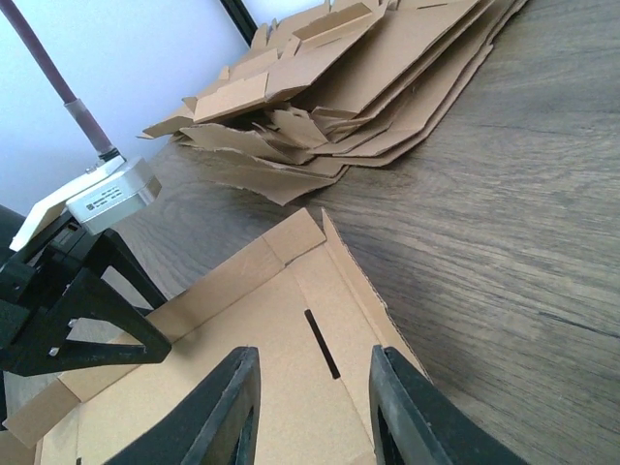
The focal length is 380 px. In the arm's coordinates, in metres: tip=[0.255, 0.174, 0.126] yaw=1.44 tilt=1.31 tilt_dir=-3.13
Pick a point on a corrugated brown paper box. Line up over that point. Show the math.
Corrugated brown paper box: at (297, 268)
Going straight down, the gripper lands: below the picture
Error right in the picture ~ -0.070 m
Error up in the picture ~ 0.147 m
Picture right, in the arm's axes = (cos(yaw), sin(yaw)) = (cos(1.44), sin(1.44)) = (0.130, 0.991)
Picture up, in the arm's axes = (-sin(yaw), cos(yaw)) = (-0.991, 0.130)
Move = error right * picture right + error up * picture up = -0.070 * (0.130, 0.991) + 0.147 * (-0.991, 0.130) = (-0.155, -0.050) m
New position = tip + move = (0.255, 0.174) + (-0.155, -0.050) = (0.100, 0.124) m
Distance to move = sqrt((-0.155)**2 + (-0.050)**2) = 0.163 m
Lined up before moving (within 0.02 m)? 0.163 >= 0.02, so no
